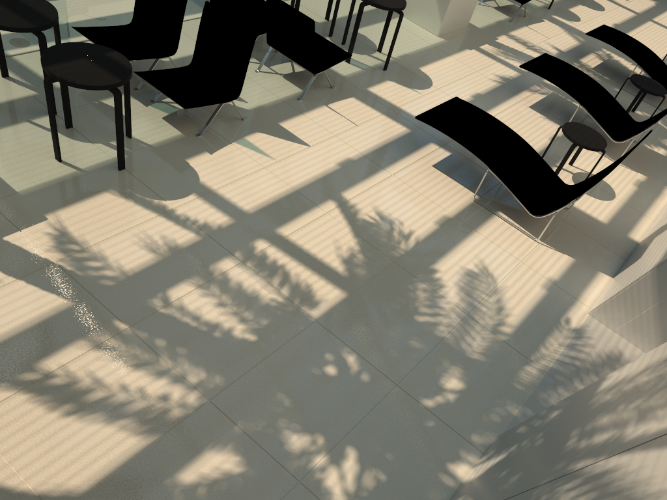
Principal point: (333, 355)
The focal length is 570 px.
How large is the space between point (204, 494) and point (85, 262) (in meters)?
2.10

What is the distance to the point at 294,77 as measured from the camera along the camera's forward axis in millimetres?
6871

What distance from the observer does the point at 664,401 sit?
8.07 feet

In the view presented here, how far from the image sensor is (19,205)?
4495 millimetres

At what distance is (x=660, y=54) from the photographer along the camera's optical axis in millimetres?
10970

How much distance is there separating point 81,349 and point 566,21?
36.9 ft

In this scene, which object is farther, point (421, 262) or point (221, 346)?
point (421, 262)

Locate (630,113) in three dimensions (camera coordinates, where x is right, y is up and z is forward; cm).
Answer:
(458, 373, 875)

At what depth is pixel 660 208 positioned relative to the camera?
23.2ft

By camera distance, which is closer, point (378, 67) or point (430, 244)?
point (430, 244)

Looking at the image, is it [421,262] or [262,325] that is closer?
[262,325]

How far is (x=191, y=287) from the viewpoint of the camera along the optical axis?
4.40 meters

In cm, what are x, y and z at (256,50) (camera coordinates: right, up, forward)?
(-96, 380, 706)

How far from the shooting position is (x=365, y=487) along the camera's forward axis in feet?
12.1

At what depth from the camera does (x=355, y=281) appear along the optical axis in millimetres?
4889

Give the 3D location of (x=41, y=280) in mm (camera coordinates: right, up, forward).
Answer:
(-2105, 539, 4092)

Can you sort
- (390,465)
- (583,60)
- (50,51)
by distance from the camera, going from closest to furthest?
1. (390,465)
2. (50,51)
3. (583,60)

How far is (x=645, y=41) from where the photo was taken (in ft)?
36.9

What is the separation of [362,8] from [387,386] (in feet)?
17.1

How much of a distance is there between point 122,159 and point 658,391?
4.51 meters

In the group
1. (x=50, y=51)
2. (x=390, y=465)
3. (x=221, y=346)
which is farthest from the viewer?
(x=50, y=51)

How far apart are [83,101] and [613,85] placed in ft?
26.9

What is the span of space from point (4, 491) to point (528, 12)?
38.5ft
